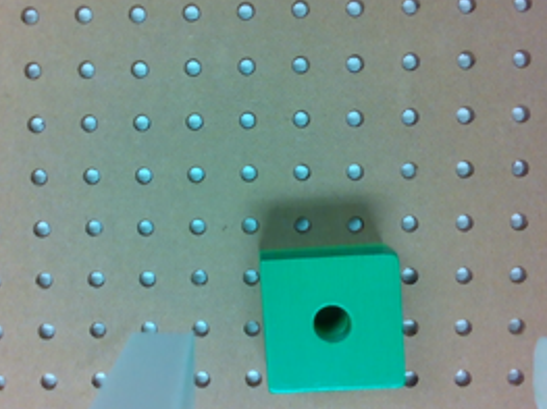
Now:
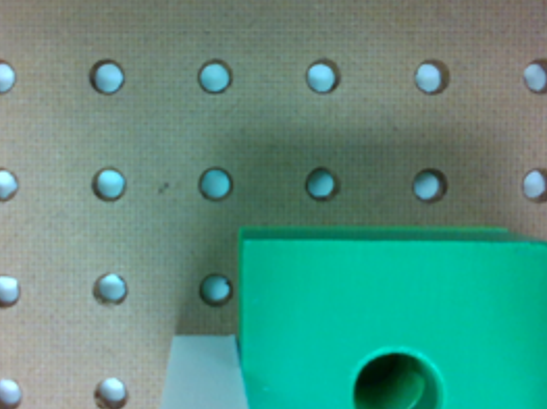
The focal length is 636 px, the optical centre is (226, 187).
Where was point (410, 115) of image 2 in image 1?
[345, 190]
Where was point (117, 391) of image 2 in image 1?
[203, 327]
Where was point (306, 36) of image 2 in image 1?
[293, 153]
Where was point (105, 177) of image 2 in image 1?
[195, 222]
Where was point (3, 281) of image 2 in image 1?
[147, 273]
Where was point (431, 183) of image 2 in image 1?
[357, 222]
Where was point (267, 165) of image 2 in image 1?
[275, 216]
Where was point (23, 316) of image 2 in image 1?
[157, 291]
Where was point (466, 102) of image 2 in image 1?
[372, 184]
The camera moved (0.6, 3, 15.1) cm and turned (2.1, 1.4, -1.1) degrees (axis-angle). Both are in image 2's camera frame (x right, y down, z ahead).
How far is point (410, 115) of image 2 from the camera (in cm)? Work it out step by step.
Match in image 1: (345, 190)
Lens distortion: small
Corrected for the turn = (345, 190) rotated by (-2.1, -1.4, 1.1) degrees = (329, 215)
Disparity in y = 215 - 115 = 100 px
Pixels from centre = 215 - 187 = 28 px
Depth = (focal length × move down - pixels from centre × move ahead) / disparity = (636 × 3 - 28 × 15.1) / 100 = (1908 - 422.8) / 100 = 1485.2 / 100 = 14.9 cm
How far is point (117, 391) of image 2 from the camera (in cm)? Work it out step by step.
Match in image 1: (203, 327)
Lens distortion: small
Corrected for the turn = (203, 327) rotated by (-2.1, -1.4, 1.1) degrees = (184, 351)
Disparity in x = 184 - 117 = 67 px
Pixels from centre = 184 - 226 = -42 px
Depth = (focal length × move right - pixels from centre × move ahead) / disparity = (636 × 0.6 - (-42) × 15.1) / 67 = (381.6 - (-634.2)) / 67 = 1015.8 / 67 = 15.2 cm
